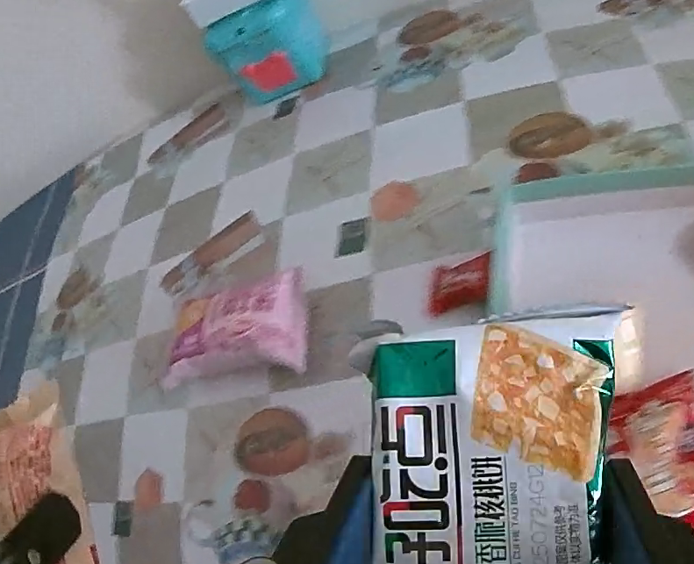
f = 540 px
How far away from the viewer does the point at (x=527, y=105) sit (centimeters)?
32.5 cm
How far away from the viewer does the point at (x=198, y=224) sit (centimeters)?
41.8 cm
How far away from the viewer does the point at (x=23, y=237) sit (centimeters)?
60.7 cm
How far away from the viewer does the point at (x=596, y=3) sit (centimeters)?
34.9 cm
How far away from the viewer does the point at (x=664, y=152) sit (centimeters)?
26.4 cm
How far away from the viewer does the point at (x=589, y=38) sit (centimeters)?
33.6 cm
